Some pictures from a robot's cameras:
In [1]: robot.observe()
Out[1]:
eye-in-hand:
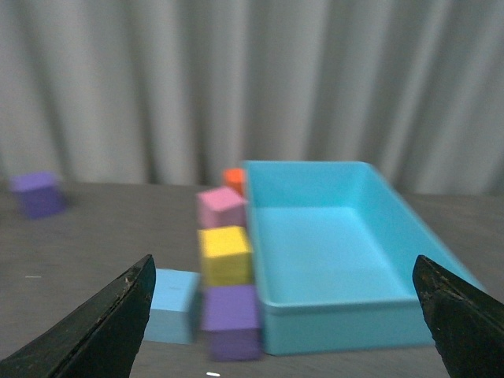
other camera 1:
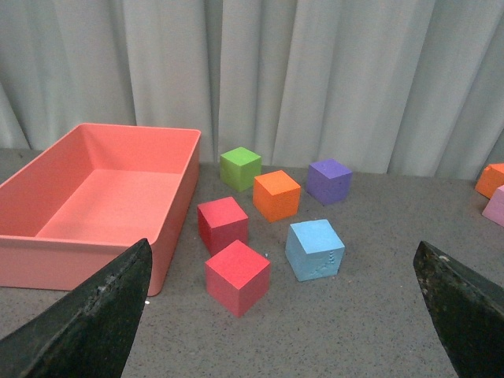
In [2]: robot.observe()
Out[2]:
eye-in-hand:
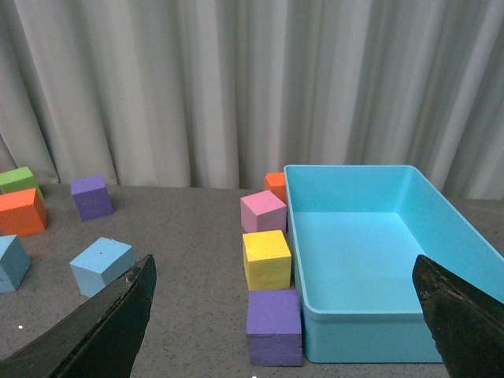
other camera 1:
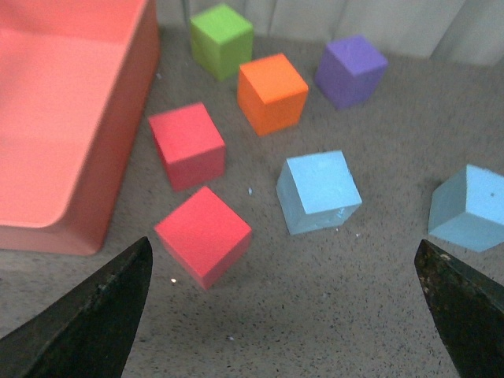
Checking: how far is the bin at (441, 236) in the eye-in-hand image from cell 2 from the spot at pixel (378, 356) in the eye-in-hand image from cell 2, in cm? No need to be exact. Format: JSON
{"estimate_cm": 23}
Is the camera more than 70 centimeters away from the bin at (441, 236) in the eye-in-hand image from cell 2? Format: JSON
{"estimate": false}
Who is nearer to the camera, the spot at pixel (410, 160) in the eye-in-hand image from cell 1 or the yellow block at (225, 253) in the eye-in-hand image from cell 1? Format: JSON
{"estimate": "yellow block at (225, 253) in the eye-in-hand image from cell 1"}
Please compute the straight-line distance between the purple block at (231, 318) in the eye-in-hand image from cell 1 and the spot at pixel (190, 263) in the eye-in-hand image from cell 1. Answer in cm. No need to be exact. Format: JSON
{"estimate_cm": 17}
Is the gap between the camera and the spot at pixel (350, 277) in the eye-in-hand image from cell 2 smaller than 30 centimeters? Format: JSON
{"estimate": false}
